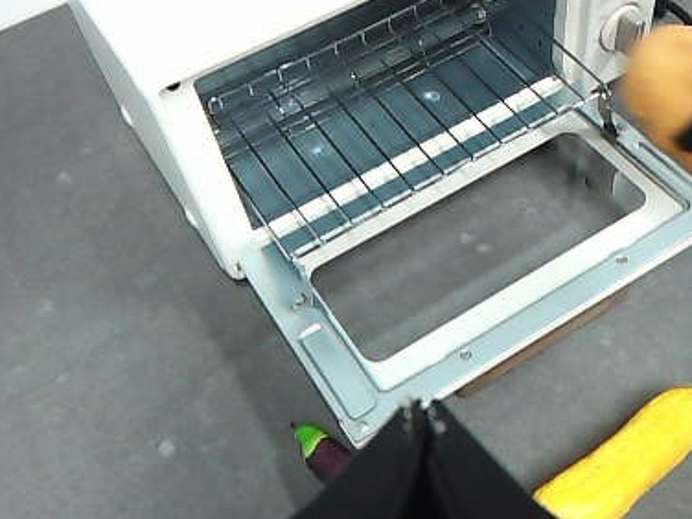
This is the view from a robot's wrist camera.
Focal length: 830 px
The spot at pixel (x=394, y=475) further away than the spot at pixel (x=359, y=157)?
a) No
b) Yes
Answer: a
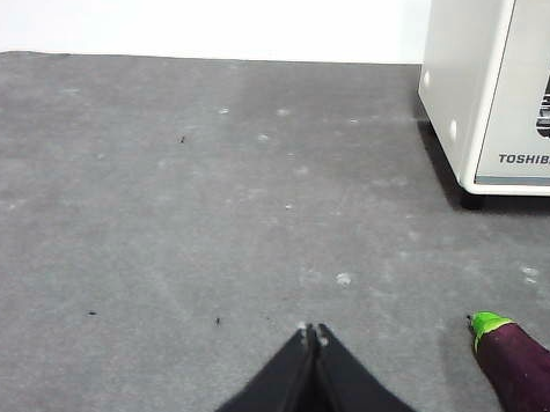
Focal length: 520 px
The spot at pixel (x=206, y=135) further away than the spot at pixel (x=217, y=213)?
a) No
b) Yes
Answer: b
